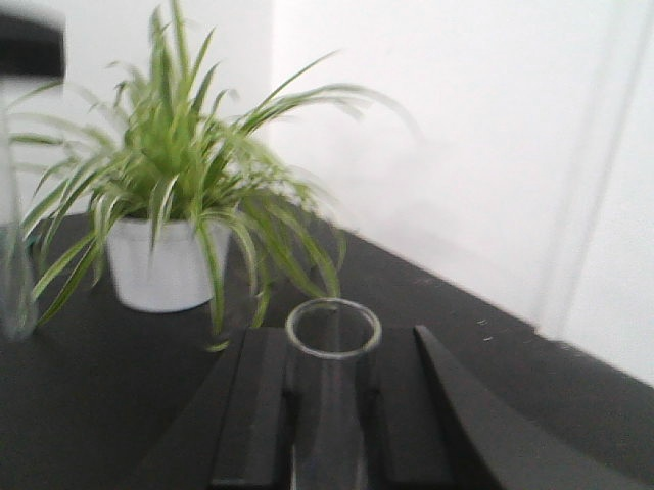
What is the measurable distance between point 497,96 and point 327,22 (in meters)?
0.40

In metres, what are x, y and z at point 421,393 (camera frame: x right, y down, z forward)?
(0.017, 0.031, 0.095)

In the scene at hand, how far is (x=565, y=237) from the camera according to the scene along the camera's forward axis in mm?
655

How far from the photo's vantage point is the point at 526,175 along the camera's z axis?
2.246ft

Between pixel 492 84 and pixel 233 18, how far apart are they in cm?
58.0

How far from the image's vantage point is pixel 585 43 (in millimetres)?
598

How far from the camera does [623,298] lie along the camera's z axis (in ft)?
2.01

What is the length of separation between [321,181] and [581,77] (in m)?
0.55

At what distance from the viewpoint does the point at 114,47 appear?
35.79 inches

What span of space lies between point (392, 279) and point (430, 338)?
0.71 meters

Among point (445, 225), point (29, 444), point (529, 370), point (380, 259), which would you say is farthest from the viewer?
point (380, 259)

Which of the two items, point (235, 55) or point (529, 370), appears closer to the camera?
point (529, 370)

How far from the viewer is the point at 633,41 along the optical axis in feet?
1.83

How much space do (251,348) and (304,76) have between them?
3.270 ft

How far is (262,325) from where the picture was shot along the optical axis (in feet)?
2.12

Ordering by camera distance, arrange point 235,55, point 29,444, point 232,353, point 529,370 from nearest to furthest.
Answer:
point 232,353, point 29,444, point 529,370, point 235,55

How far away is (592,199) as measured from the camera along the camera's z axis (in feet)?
2.04

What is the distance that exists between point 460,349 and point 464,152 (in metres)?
0.29

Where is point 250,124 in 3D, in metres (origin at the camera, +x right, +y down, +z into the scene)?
(-0.100, -0.136, 0.649)

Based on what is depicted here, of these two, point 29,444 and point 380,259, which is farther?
point 380,259

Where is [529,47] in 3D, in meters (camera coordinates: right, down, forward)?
(0.258, -0.235, 0.652)

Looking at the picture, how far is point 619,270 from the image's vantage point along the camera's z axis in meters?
0.61
